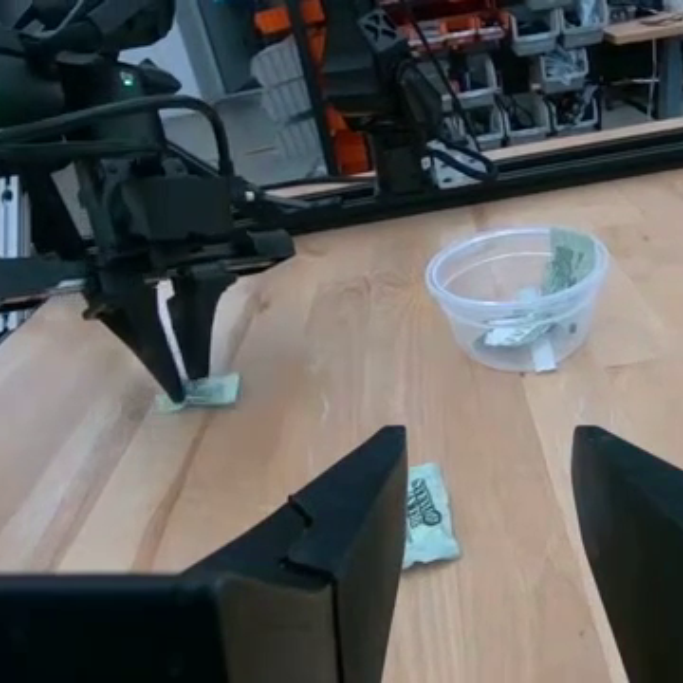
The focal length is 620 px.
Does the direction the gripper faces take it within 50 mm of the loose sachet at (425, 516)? No.
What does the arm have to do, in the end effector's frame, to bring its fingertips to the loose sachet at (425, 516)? 11 mm left, 112 mm down, 135 mm forward.
